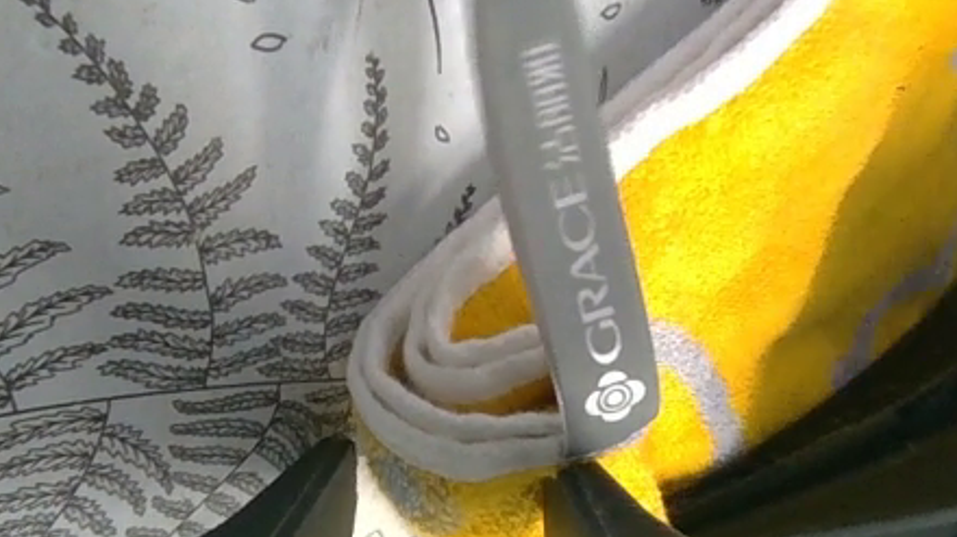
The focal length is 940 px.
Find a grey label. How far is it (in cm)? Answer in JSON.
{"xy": [549, 151], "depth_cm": 10.8}
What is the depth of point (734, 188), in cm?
16.0
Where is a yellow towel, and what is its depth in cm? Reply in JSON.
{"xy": [914, 88], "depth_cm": 17.8}
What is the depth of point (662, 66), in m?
0.15
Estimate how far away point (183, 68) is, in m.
0.10
